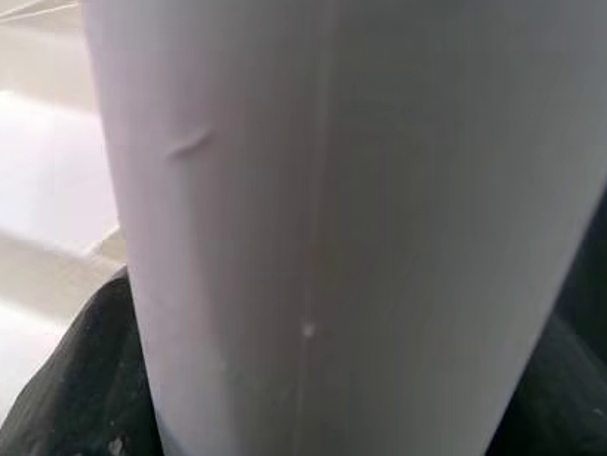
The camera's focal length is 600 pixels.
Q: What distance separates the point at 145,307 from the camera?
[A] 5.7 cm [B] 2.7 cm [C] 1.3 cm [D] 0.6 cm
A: [A] 5.7 cm
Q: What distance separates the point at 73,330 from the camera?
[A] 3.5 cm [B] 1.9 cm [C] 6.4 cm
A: [C] 6.4 cm
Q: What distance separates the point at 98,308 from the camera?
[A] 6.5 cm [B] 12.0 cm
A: [A] 6.5 cm
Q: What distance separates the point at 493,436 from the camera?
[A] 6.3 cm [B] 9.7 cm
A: [A] 6.3 cm
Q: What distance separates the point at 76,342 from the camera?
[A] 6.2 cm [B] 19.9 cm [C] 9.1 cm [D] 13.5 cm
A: [A] 6.2 cm
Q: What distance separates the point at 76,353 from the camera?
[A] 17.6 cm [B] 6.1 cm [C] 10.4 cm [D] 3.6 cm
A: [B] 6.1 cm
